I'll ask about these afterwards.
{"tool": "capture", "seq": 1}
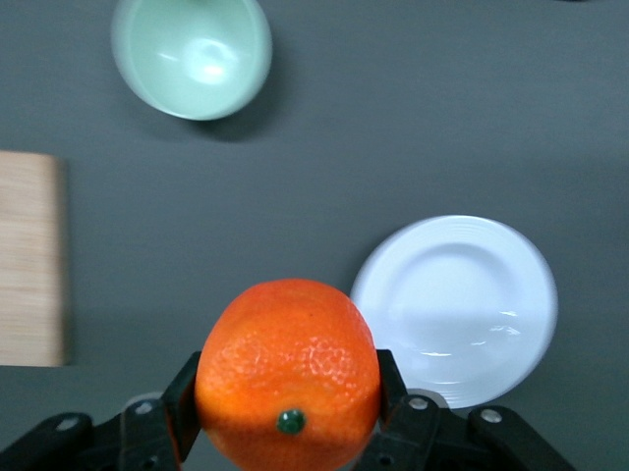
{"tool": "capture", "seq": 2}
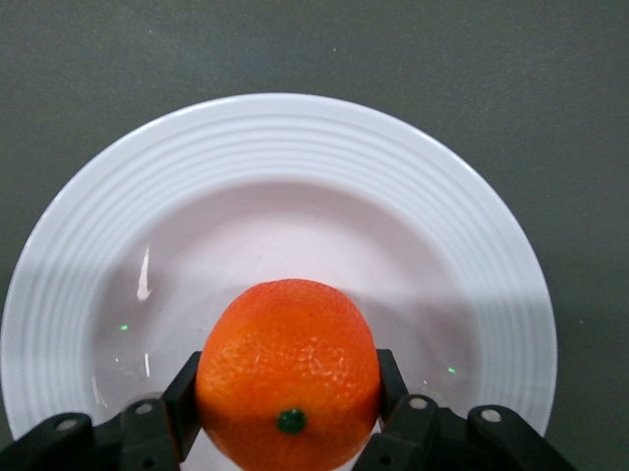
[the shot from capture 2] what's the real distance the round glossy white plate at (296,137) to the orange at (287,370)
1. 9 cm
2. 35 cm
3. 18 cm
1
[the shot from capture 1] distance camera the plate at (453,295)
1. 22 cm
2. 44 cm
2
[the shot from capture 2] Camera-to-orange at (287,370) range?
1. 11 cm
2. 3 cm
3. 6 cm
1
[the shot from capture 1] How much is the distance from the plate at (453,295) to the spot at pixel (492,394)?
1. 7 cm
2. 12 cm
2
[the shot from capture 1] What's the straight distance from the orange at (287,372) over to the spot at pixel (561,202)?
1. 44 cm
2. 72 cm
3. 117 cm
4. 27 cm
1
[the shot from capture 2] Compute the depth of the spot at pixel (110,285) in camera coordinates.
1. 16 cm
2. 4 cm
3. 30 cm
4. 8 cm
1
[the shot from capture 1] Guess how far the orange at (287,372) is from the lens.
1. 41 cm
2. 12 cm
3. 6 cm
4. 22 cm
2
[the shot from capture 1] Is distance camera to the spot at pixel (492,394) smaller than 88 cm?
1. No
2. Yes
2
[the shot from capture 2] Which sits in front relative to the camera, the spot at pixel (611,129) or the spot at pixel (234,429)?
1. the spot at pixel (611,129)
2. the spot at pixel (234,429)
2
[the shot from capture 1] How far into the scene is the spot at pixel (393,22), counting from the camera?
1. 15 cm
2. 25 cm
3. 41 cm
3
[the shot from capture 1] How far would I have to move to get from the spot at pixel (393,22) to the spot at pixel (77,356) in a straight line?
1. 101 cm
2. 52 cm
2
